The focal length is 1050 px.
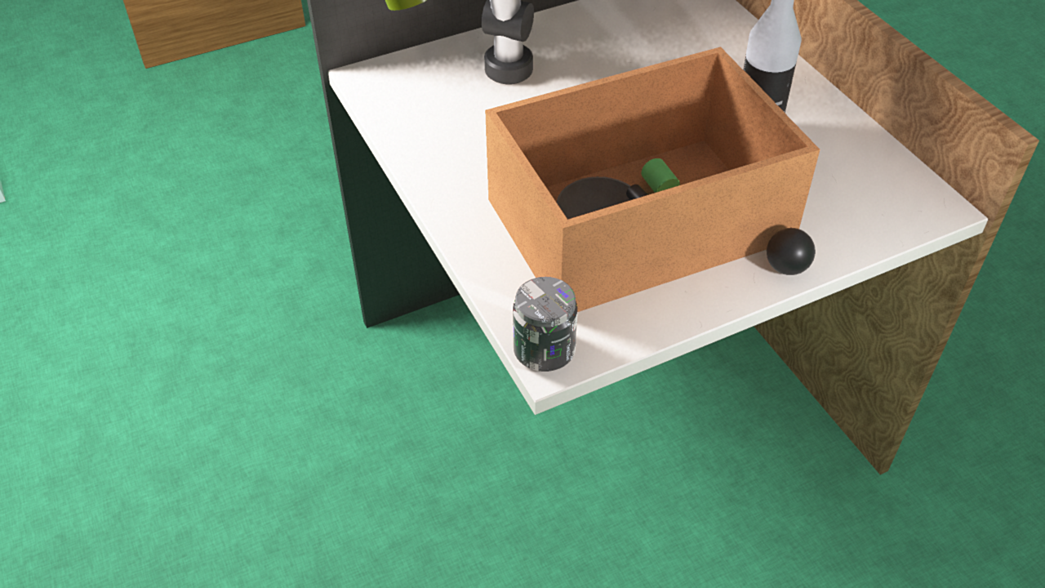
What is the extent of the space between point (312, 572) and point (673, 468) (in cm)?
71.6

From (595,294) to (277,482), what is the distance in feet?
3.036

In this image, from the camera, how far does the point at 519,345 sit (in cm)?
135.3

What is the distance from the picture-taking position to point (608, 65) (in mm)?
1831

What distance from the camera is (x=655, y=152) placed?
65.39 inches

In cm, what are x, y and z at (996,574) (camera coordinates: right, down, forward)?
(86.3, 51.1, 191.8)

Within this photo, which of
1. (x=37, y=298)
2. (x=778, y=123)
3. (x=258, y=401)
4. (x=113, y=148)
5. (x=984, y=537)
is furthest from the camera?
(x=113, y=148)

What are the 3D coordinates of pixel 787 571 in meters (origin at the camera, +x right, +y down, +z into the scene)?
(0.484, 0.506, 1.924)

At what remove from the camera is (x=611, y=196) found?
5.158 ft

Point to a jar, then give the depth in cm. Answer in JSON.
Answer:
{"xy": [544, 323], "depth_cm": 130.3}

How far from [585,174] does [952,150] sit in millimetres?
552

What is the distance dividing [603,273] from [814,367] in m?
0.904

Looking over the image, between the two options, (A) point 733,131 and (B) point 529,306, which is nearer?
(B) point 529,306

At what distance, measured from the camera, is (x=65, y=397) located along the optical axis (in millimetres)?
2198

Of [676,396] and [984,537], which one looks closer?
[984,537]

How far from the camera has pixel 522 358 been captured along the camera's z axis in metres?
1.366

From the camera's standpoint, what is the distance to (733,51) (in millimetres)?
1858

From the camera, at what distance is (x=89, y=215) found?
101.27 inches
